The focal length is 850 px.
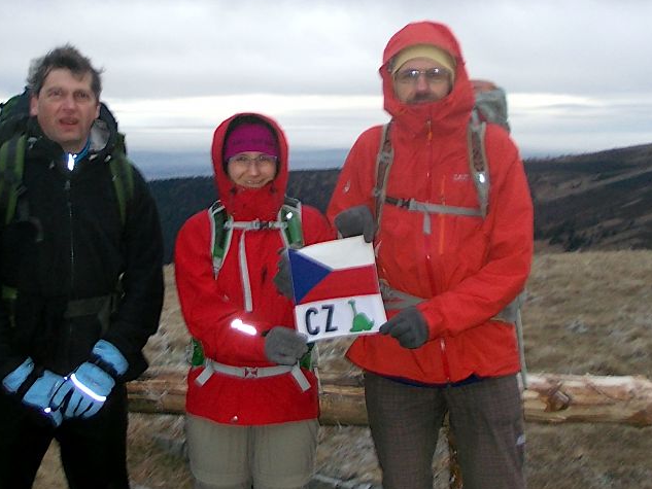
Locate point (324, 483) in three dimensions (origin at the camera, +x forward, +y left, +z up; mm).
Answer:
(9281, 18, -2610)

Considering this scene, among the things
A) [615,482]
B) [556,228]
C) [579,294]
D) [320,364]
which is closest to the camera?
[615,482]

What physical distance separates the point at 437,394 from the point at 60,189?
7.06 feet

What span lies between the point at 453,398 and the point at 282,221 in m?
1.22

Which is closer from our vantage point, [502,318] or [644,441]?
[502,318]

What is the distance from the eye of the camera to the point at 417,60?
13.9 ft

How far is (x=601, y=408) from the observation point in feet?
17.7

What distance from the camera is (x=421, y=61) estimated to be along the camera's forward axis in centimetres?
421

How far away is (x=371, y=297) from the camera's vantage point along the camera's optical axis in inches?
158

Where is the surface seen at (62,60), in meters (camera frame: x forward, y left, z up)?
(4.13, 1.32, 0.92)

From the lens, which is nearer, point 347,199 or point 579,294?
point 347,199

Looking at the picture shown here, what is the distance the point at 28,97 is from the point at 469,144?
231 centimetres

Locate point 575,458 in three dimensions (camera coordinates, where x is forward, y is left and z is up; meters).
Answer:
(8.71, -2.46, -2.13)

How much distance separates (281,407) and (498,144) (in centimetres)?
166

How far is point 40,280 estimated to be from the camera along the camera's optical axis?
4.06 m

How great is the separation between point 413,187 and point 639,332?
25.6ft

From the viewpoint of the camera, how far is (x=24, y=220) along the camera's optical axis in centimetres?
403

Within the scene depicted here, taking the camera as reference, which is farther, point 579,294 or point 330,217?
point 579,294

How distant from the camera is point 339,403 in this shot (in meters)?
5.15

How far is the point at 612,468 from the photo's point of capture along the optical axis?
28.0ft

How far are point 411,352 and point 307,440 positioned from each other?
0.71 meters

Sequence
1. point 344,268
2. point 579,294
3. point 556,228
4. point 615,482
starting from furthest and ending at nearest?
point 556,228 → point 579,294 → point 615,482 → point 344,268

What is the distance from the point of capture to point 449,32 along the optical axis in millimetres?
4250
